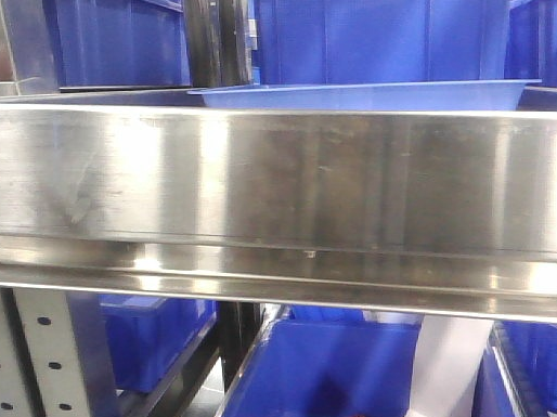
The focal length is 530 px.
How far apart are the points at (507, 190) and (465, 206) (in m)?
0.020
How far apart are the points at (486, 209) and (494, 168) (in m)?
0.019
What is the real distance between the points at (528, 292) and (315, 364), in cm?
65.3
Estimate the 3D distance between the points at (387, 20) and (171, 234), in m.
0.550
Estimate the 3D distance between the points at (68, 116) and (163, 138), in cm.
5.1
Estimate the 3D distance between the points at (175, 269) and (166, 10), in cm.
82.1
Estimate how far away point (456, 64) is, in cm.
71.6
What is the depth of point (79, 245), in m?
0.322
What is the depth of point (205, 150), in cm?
26.1
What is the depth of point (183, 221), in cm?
27.3
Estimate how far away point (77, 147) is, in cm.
27.3
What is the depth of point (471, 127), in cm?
24.0
